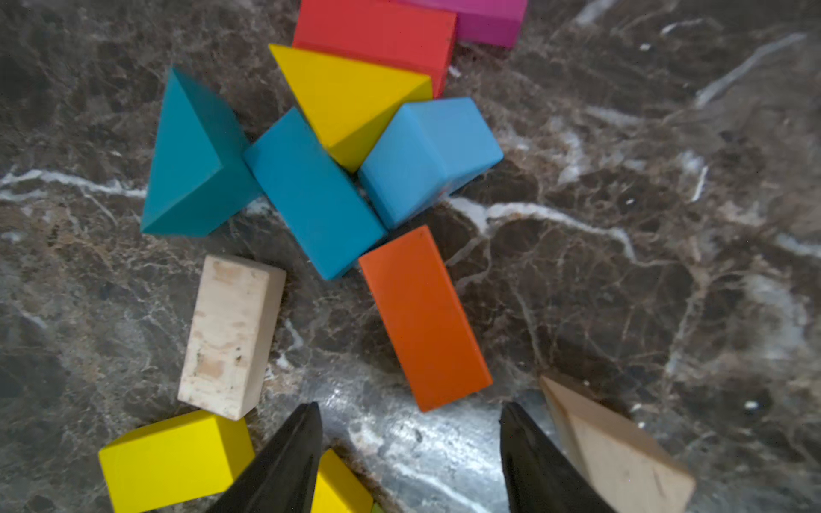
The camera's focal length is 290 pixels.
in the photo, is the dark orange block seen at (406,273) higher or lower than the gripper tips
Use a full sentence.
In the photo, the dark orange block seen at (406,273) appears higher than the gripper tips.
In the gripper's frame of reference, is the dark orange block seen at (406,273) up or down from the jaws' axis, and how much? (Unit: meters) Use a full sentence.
The TCP, moving up or down in the tool frame to center on the dark orange block seen at (406,273), needs to go 0.035 m up.
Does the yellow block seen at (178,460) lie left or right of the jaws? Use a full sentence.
To grasp the yellow block seen at (178,460), the jaws have to slide left.
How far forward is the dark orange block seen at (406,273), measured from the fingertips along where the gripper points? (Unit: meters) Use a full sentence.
Depth-wise, along the approach, the dark orange block seen at (406,273) lies in front of the fingers by 0.030 m.
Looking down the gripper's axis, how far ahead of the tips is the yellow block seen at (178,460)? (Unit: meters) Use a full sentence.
Looking down the gripper's axis, the fingertips are behind the yellow block seen at (178,460) by 0.009 m.
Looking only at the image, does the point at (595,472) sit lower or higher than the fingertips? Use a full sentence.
In the image, the point at (595,472) appears lower than the fingertips.
